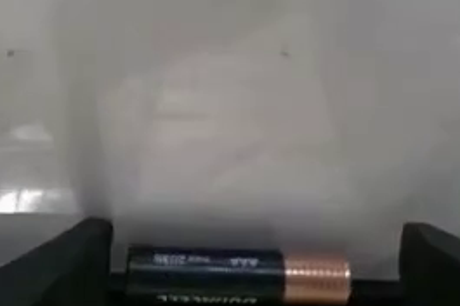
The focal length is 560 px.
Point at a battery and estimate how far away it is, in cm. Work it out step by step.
Position in the image: (174, 273)
Edges: (127, 273), (349, 279)
Span in the image = √((349 − 127)² + (279 − 273)²) = 222 px
Physical span ≈ 4.5 cm
Distance from the camera = focal length × physical span / span in the image = 560 × 4.5 / 222 = 11.4 cm
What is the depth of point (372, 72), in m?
0.098
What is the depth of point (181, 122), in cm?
10.3
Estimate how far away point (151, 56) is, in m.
0.095
